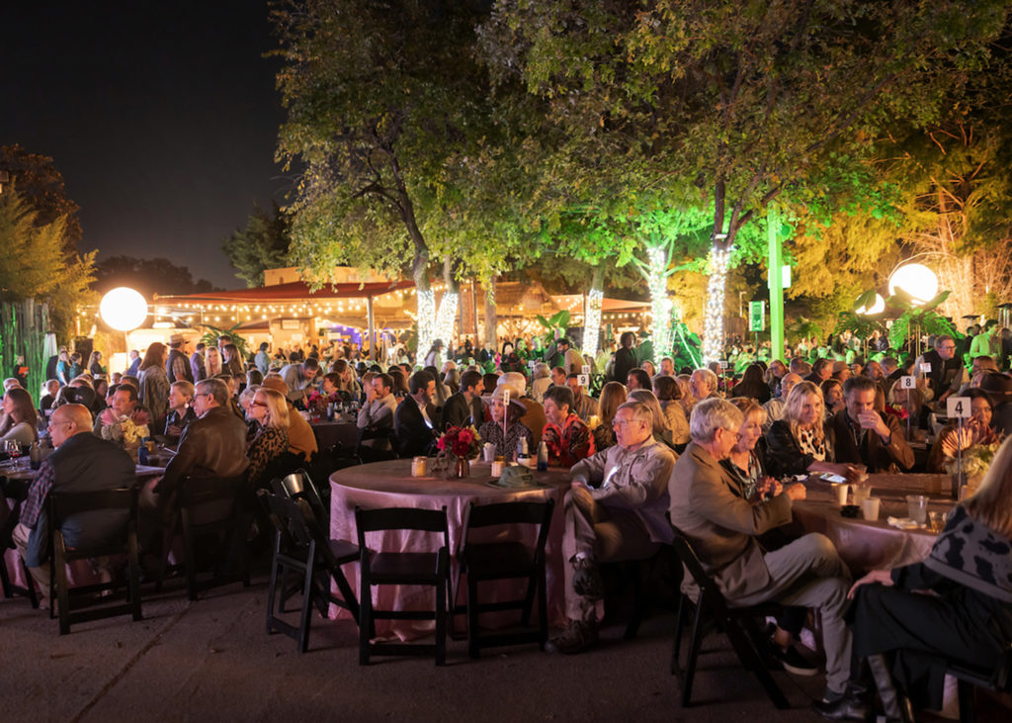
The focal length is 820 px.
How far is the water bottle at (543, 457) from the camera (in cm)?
561.3
